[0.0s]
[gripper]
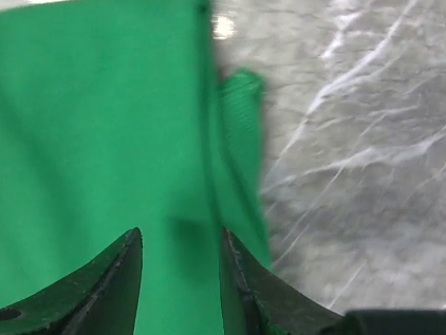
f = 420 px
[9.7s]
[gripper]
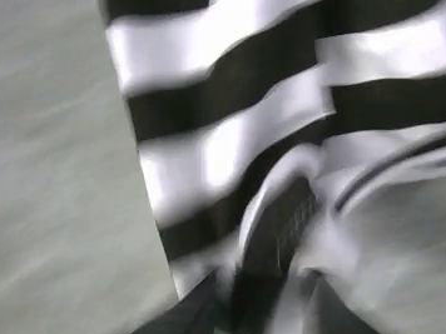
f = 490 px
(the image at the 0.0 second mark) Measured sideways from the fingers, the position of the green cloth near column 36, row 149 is 2.5 in left.
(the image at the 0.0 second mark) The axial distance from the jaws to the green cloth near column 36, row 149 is 1.9 in.
